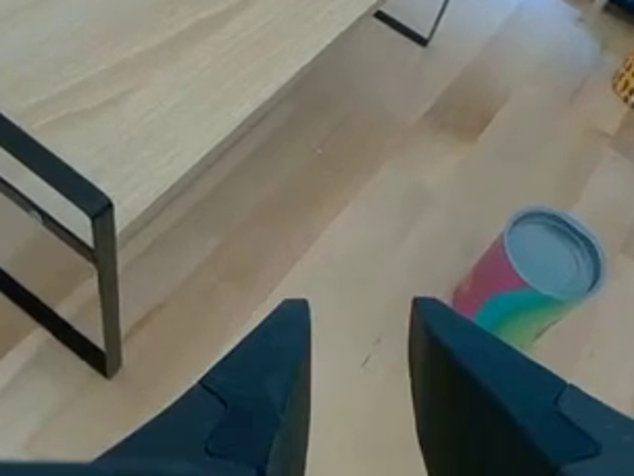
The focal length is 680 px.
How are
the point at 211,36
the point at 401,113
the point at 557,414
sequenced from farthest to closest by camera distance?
the point at 401,113 > the point at 211,36 > the point at 557,414

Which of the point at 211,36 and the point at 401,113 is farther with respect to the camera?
the point at 401,113

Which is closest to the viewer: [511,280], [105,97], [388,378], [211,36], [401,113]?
[105,97]

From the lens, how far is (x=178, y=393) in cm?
39.7

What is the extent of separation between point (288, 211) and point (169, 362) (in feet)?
0.453

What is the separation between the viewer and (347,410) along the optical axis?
1.365 ft

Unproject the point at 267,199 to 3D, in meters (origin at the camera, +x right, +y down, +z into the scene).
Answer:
(-0.035, -0.028, 0.483)

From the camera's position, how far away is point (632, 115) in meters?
0.621

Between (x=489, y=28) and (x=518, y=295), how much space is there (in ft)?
1.105

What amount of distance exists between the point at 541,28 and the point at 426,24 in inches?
4.89

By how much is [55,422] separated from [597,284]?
0.320 m

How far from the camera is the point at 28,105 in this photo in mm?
297

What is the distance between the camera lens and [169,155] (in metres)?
0.301

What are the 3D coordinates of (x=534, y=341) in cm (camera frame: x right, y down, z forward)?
(14.9, 7.0, 47.1)

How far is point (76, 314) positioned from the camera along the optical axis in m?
0.406

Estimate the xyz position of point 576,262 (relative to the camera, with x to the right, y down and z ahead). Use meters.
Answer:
(0.156, 0.014, 0.412)

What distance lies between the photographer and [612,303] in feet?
1.653

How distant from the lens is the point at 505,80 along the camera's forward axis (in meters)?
0.609

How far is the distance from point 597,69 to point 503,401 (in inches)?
25.58

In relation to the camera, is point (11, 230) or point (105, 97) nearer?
point (105, 97)

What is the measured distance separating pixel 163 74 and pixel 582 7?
532 mm

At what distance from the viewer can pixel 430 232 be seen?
500 mm
